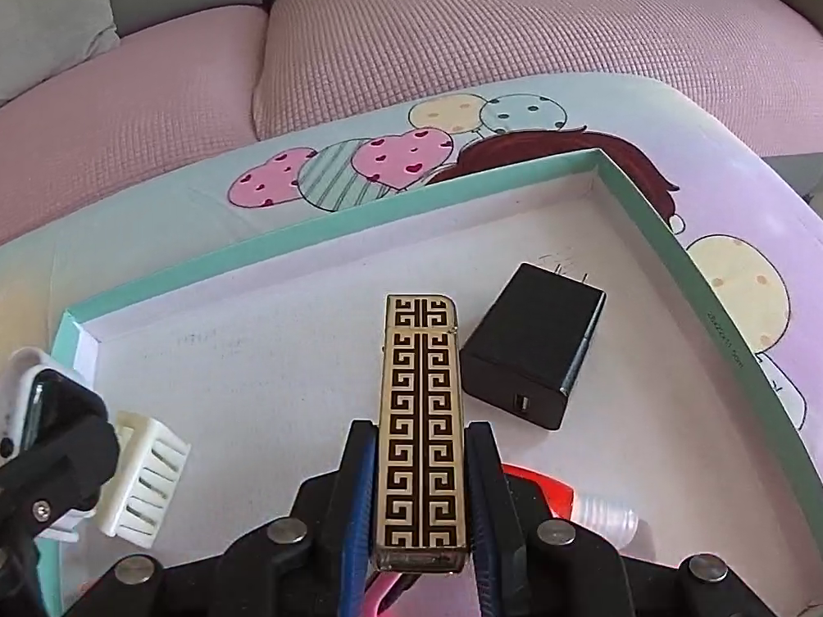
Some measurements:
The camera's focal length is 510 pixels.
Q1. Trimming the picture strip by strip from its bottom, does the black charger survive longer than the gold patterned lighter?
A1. yes

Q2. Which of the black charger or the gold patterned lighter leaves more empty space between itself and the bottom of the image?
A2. the black charger

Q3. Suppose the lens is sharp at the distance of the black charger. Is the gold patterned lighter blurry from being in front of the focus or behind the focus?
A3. in front of the focus

